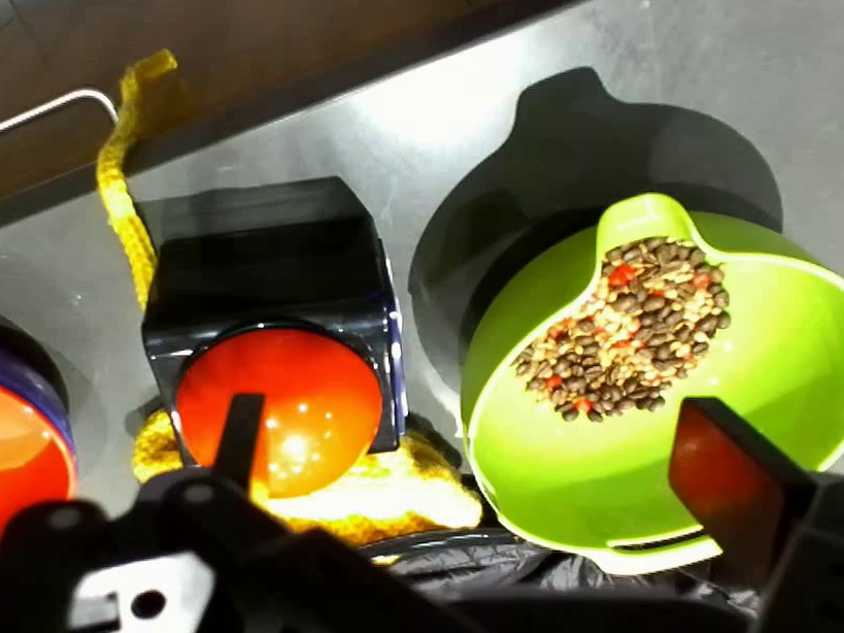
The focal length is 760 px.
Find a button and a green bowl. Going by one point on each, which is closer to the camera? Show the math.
Button: pixel (333, 411), depth ~ 31.1 cm
Green bowl: pixel (786, 335), depth ~ 38.9 cm
Compare the depths: 31.1 < 38.9
Closer to the camera: button
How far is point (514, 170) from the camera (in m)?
0.365
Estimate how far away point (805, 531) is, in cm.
10.1
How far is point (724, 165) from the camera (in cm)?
37.1
